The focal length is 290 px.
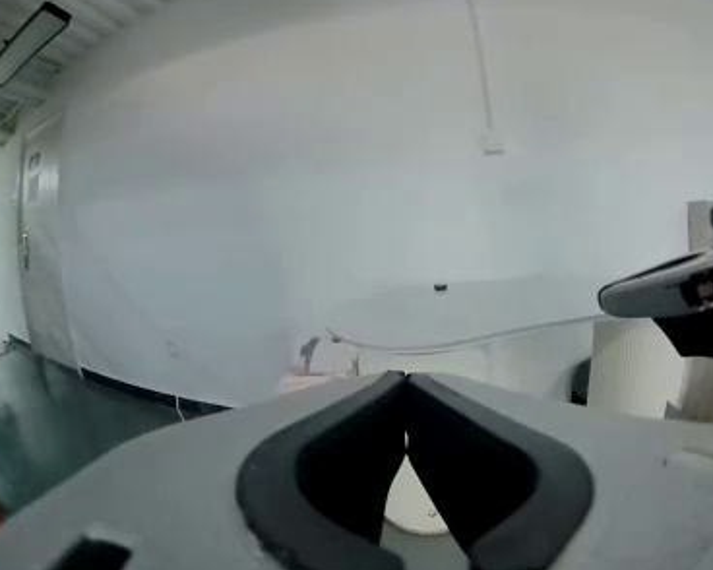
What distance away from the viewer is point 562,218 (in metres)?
1.033

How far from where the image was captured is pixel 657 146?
835 mm

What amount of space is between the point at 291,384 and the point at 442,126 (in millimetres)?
1250

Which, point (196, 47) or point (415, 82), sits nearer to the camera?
point (415, 82)

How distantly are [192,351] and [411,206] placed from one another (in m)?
1.432

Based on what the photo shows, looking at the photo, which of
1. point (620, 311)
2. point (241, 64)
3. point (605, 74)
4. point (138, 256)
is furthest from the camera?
point (138, 256)

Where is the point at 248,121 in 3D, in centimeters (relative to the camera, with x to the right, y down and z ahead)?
(-56.0, -78.9, 129.3)

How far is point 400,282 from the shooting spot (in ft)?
4.107

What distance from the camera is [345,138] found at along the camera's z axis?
1.195 meters

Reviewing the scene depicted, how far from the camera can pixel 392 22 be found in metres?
1.036

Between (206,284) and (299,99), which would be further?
(206,284)

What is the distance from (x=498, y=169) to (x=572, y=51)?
0.736 meters

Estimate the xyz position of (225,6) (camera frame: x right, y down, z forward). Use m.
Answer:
(-0.856, -1.577, 1.217)

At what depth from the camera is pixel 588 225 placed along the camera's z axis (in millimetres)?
1010

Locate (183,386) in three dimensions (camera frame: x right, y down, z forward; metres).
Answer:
(-1.049, 0.635, 1.689)

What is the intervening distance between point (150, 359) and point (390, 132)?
193.9 centimetres

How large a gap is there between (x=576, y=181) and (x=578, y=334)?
2.258 ft

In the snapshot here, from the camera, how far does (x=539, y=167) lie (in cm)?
101.7

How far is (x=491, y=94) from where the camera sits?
1003 millimetres

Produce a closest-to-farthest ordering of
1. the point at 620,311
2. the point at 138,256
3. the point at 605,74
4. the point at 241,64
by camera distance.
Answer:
the point at 620,311 < the point at 605,74 < the point at 241,64 < the point at 138,256

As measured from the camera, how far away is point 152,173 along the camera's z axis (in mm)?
1494

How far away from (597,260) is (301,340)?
1.387 metres

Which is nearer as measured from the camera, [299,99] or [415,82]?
[415,82]
